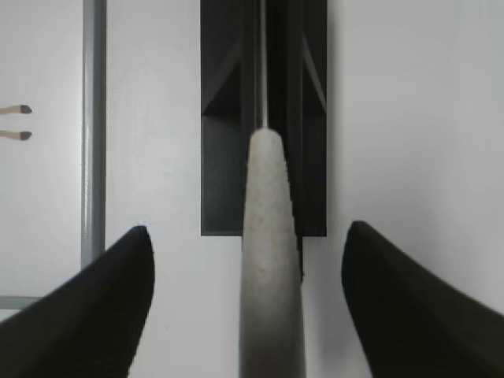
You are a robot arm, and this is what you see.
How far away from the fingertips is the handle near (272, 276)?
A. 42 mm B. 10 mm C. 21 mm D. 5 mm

C

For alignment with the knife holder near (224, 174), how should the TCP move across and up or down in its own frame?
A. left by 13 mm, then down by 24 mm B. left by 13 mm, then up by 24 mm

A

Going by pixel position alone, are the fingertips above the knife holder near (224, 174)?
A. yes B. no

B

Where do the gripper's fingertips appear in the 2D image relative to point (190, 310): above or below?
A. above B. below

A

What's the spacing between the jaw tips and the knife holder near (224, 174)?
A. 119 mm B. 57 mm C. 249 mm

A

